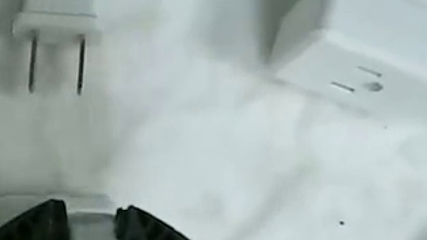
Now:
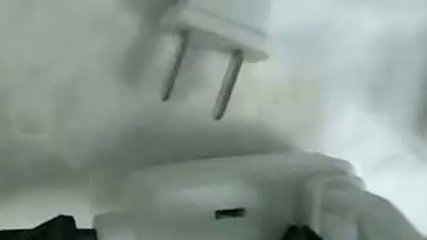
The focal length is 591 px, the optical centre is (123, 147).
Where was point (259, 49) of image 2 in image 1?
[96, 29]
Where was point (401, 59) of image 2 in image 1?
[229, 10]
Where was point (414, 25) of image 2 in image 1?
out of view
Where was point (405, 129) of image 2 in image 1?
[254, 64]
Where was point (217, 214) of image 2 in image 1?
moved
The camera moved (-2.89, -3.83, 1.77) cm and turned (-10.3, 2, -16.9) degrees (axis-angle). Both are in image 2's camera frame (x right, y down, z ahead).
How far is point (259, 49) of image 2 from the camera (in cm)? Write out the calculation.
In image 1: (96, 29)
Lens distortion: small
Corrected for the turn = (96, 29) rotated by (10.3, -2, 16.9) degrees = (127, -92)
Shift in y = -92 - 49 = -141 px
Pixels from centre = -92 - 147 = -239 px
Depth = (focal length · move down - pixels from centre · move ahead) / shift = (591 · (-3.83) - (-239) · 1.77) / (-141) = (-2263.53 - (-423.03)) / (-141) = -1840.5 / (-141) = 13.1 cm
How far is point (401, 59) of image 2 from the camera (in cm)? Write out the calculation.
In image 1: (229, 10)
Lens distortion: small
Corrected for the turn = (229, 10) rotated by (10.3, -2, 16.9) degrees = (266, -69)
Shift in x = 266 - 401 = -135 px
Pixels from centre = 266 - 123 = 143 px
Depth = (focal length · move right - pixels from centre · move ahead) / shift = (591 · (-2.89) - 143 · 1.77) / (-135) = (-1707.99 - 253.11) / (-135) = -1961.1 / (-135) = 14.5 cm
